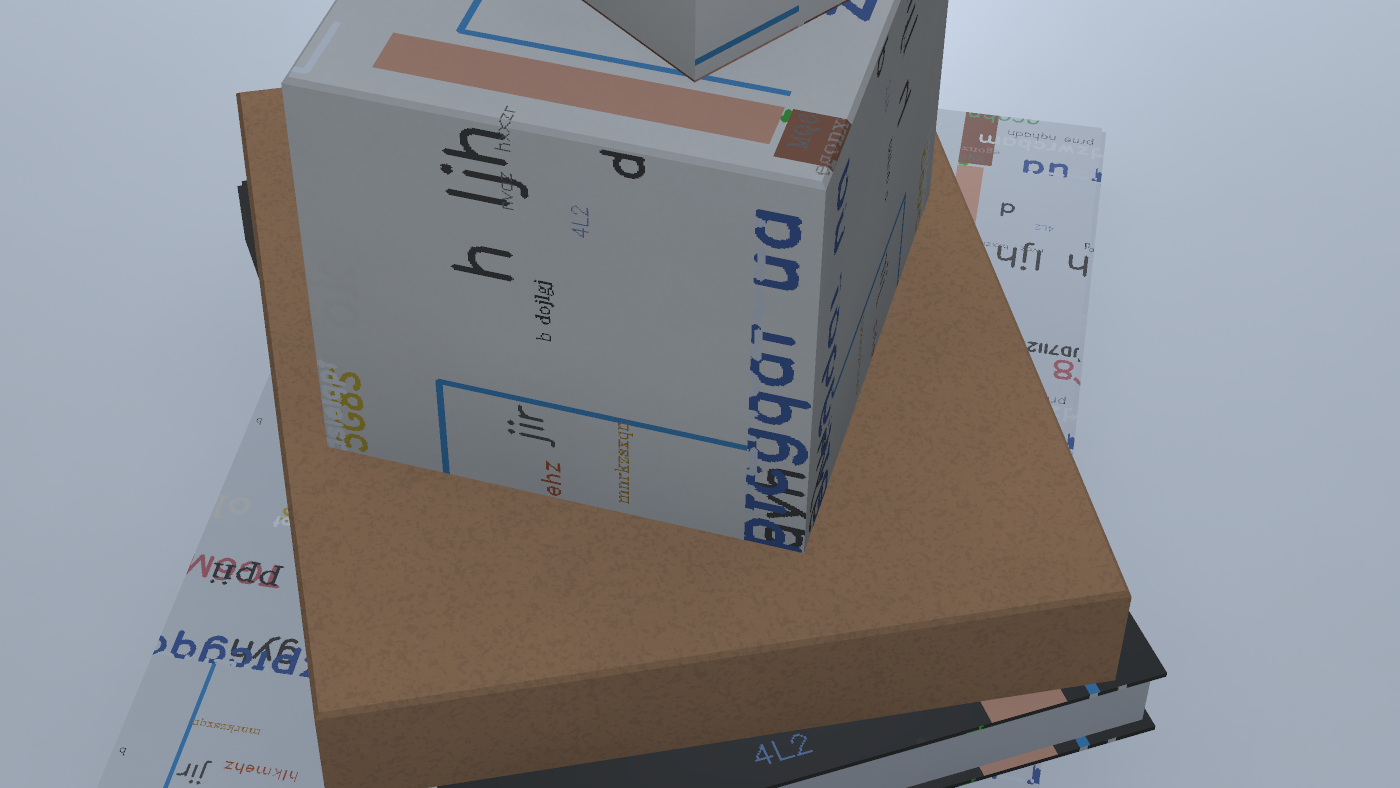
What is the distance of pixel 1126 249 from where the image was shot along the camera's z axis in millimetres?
550

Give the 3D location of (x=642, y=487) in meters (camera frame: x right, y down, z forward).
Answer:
(-0.009, 0.015, 0.417)

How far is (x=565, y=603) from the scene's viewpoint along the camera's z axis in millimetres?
410

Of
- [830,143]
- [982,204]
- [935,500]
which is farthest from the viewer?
[982,204]

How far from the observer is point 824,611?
410 millimetres

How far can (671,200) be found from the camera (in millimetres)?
373

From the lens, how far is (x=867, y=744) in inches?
16.53

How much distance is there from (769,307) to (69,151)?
0.791 ft

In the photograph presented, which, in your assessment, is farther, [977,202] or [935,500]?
[977,202]

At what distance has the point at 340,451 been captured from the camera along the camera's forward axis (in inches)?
17.05

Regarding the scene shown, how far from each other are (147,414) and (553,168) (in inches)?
6.56

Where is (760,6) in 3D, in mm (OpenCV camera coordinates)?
(9, -56, 378)

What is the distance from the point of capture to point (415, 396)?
0.42 m

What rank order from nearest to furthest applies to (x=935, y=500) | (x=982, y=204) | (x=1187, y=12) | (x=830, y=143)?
(x=830, y=143)
(x=935, y=500)
(x=982, y=204)
(x=1187, y=12)

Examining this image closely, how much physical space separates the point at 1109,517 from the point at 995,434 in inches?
2.63

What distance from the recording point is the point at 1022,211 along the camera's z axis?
53.6cm

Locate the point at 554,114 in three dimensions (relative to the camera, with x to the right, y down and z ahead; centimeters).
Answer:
(-2.1, -4.0, 37.3)

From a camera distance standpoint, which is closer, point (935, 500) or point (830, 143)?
point (830, 143)

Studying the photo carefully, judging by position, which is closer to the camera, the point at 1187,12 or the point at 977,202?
the point at 977,202

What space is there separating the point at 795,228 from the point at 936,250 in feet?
0.34

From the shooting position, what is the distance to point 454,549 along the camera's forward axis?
1.372ft

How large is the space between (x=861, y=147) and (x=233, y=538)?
15.0 cm

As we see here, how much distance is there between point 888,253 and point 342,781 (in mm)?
127
